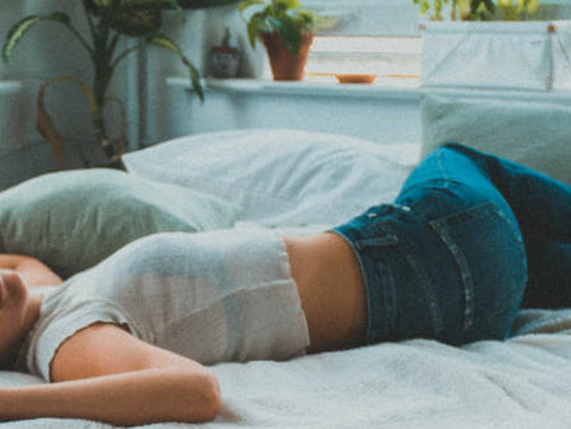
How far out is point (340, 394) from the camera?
1.64m

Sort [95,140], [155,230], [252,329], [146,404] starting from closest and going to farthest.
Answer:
[146,404] < [252,329] < [155,230] < [95,140]

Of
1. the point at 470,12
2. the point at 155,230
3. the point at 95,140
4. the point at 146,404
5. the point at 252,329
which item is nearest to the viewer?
the point at 146,404

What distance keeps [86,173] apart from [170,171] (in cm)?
41

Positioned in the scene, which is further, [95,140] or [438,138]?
[95,140]

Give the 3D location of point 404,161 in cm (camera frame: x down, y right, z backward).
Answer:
(-13, 28, -280)

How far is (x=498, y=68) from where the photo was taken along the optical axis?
3.27 meters

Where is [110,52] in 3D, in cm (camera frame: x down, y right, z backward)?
(-52, -57, -371)

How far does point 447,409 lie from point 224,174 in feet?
4.69

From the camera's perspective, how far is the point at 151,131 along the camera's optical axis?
12.9ft

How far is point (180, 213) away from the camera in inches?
96.6

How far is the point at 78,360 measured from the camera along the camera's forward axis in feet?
5.23

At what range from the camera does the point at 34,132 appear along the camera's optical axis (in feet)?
12.6

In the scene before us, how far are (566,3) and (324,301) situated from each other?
5.86ft

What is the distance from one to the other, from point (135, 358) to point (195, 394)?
11 centimetres

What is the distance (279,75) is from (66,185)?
4.41 ft

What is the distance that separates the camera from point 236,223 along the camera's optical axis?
2.72 meters

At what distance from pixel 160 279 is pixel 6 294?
24 centimetres

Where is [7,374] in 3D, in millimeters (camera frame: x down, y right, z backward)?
(246, -425, -1733)

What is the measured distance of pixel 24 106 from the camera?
3.80 metres

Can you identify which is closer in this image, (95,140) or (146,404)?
(146,404)

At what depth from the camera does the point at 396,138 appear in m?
3.47

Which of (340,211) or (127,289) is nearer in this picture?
(127,289)
